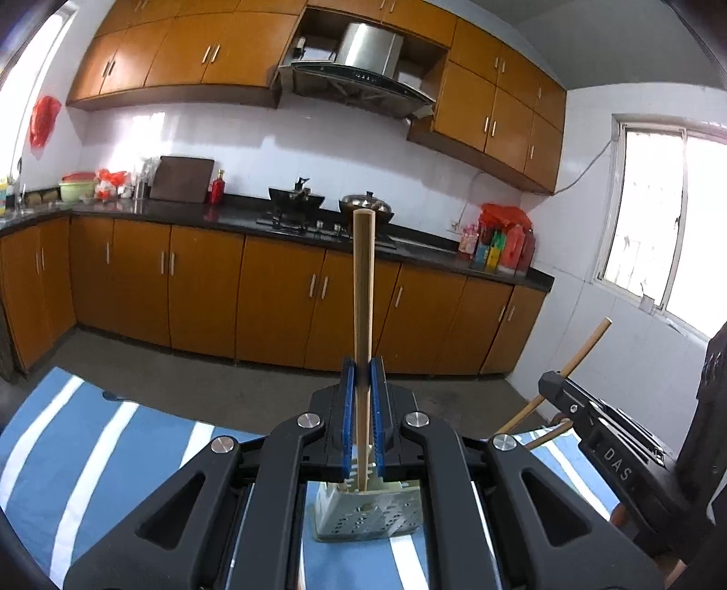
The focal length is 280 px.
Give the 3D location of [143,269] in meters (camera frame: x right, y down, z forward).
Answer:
(-1.093, -0.126, 1.084)

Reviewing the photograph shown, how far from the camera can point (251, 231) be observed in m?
1.173

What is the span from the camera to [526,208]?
198.0cm

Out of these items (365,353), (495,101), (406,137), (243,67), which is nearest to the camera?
(365,353)

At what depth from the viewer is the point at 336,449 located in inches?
2.58

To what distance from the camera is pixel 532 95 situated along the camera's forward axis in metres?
1.360

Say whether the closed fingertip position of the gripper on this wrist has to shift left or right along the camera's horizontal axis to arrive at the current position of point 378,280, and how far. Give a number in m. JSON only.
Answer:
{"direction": "right", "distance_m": 0.079}

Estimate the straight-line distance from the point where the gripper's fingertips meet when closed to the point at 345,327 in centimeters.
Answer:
133.3

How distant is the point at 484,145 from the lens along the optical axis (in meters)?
1.456

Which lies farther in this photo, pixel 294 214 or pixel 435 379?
pixel 435 379

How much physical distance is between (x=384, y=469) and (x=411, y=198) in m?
1.965

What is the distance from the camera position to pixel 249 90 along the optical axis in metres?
1.133

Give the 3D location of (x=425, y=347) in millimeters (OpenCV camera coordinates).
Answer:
(376, 312, 1626)

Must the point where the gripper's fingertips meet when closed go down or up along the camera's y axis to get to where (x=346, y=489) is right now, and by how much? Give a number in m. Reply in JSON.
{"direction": "down", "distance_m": 0.112}

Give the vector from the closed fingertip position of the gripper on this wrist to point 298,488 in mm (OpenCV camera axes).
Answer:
(-14, 8, -80)

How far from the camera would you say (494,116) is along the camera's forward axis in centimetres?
139.0

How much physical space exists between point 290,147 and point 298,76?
49.4 centimetres

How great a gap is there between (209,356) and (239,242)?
27.75 inches

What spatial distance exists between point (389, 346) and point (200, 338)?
103.9cm

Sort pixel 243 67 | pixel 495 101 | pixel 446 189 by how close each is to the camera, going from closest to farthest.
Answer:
pixel 243 67, pixel 495 101, pixel 446 189

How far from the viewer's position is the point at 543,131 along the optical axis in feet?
4.864

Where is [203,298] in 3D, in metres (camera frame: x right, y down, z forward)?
(-0.779, 0.019, 1.222)

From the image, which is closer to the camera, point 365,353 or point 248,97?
point 365,353

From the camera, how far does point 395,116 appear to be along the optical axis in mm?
1595

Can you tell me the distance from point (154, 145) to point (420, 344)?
2.207 m

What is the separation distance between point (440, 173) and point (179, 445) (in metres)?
2.059
